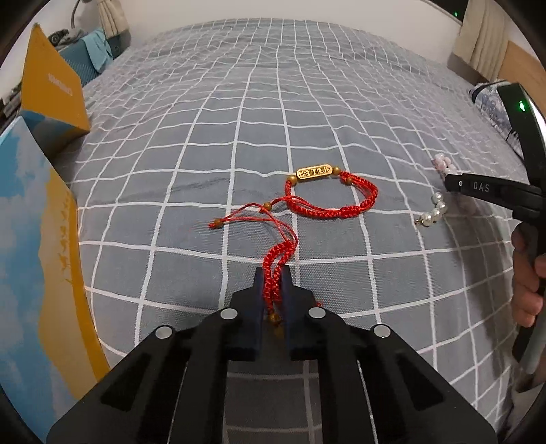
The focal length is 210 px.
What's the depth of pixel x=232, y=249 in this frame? Depth: 0.130 m.
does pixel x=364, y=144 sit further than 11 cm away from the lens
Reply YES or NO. YES
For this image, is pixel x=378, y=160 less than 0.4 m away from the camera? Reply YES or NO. YES
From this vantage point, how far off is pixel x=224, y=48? Looks like 0.463 m.
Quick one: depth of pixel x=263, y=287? 0.103 m from the camera.
